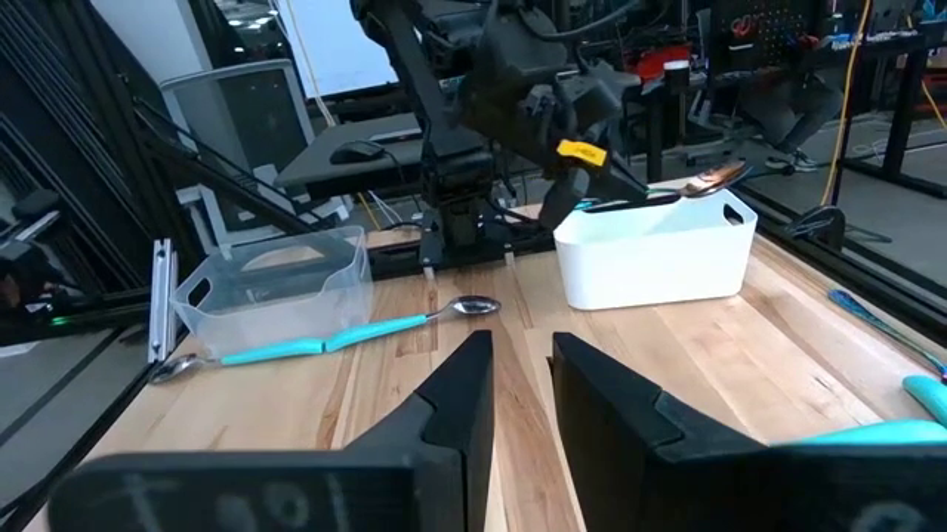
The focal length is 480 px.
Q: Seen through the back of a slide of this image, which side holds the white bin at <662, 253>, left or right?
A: Left.
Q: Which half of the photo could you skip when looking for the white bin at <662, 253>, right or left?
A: Left.
